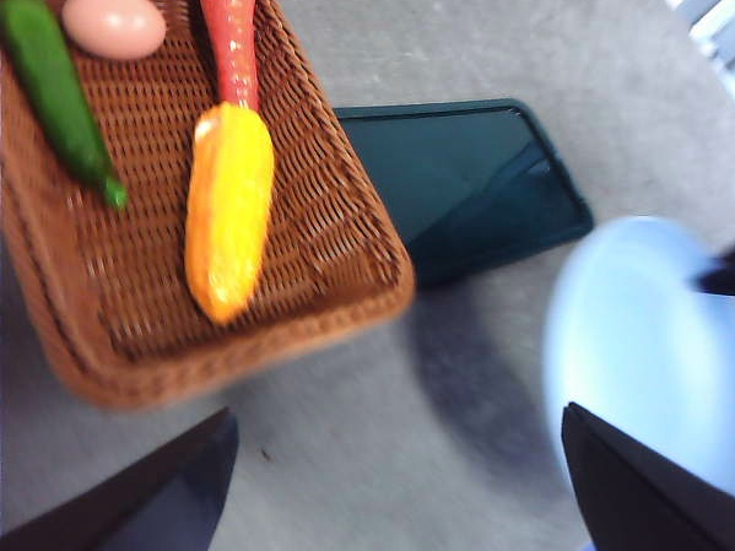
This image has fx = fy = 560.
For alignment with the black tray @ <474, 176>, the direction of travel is right.
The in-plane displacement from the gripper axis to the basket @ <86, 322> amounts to 15.3 cm to the left and 4.0 cm down.
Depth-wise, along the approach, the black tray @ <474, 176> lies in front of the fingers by 40.4 cm.
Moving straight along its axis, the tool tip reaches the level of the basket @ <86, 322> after 14.2 cm.
